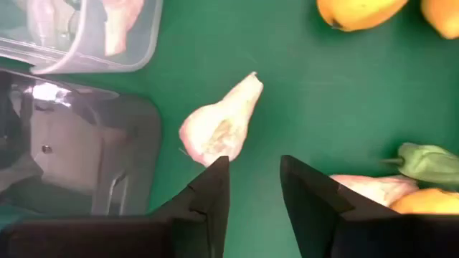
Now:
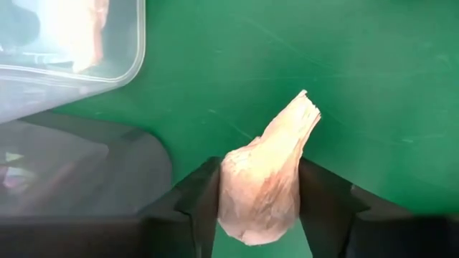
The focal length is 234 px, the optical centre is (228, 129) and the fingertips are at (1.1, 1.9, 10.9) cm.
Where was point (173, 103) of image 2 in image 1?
[169, 86]
